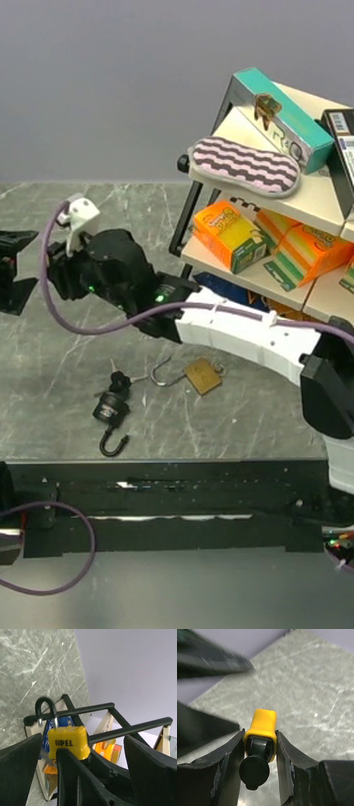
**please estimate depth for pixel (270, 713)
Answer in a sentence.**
That's 13.8 centimetres.

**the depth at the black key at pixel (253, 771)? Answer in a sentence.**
I'd estimate 10.1 centimetres.

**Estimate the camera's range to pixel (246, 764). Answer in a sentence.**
The depth is 10.2 centimetres.

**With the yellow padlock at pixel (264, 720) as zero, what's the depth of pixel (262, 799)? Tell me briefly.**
21.2 centimetres behind.

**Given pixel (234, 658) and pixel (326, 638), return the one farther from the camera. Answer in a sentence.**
It's pixel (326, 638).

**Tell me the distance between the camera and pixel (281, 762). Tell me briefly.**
About 8.9 centimetres.

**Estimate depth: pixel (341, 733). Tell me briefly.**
38.5 centimetres from the camera.

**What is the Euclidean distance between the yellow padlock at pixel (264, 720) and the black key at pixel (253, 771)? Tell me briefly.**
Around 4.7 centimetres.

